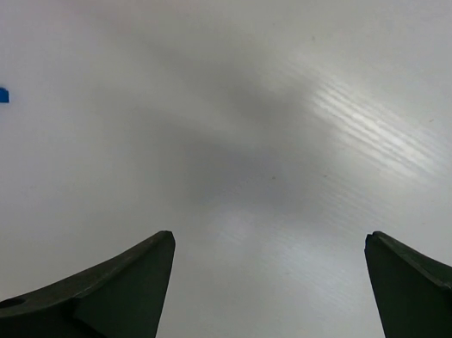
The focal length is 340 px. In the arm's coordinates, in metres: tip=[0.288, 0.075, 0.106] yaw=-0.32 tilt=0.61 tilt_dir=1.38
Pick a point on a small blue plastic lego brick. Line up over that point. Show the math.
Small blue plastic lego brick: at (2, 96)
Where the gripper would land: (283, 176)
Gap right in the image ≈ -0.223 m
Gap up in the image ≈ 0.062 m
Image right, in the arm's axes = (cos(yaw), sin(yaw)) = (cos(-0.32), sin(-0.32)) = (0.949, -0.315)
Image up, in the arm's axes = (-sin(yaw), cos(yaw)) = (0.315, 0.949)
Move = gap right * image right + gap up * image up = -0.223 * (0.949, -0.315) + 0.062 * (0.315, 0.949) = (-0.192, 0.129) m
New position = tip + move = (0.288, 0.075) + (-0.192, 0.129) = (0.096, 0.204) m
Length of the move = sqrt((-0.192)^2 + 0.129^2) = 0.231 m
Lined up before moving (within 0.02 m)? 0.231 >= 0.02, so no
